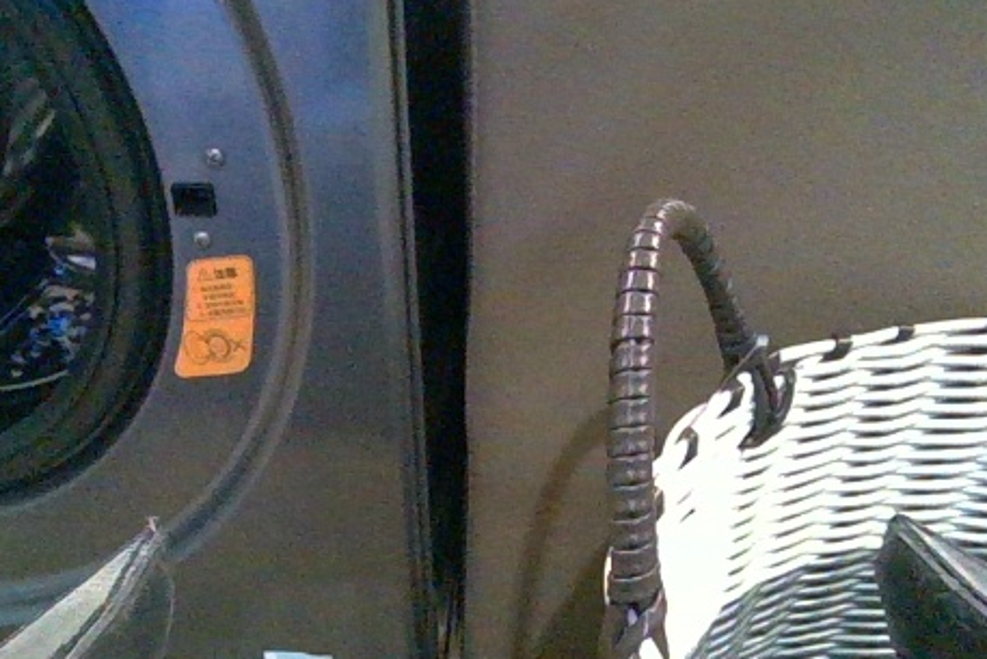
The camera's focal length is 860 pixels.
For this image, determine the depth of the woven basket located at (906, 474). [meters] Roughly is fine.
0.37
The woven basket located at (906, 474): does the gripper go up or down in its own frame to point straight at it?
down
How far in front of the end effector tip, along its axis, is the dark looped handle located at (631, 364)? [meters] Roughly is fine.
0.10
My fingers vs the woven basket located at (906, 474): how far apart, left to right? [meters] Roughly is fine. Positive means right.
0.20
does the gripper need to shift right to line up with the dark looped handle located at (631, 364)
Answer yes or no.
Yes.
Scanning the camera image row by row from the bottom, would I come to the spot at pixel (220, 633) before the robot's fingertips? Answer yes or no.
Yes.
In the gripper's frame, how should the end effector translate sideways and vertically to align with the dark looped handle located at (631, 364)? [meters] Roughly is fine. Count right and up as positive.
0.04, -0.03
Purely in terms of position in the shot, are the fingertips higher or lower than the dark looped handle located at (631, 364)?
Lower.
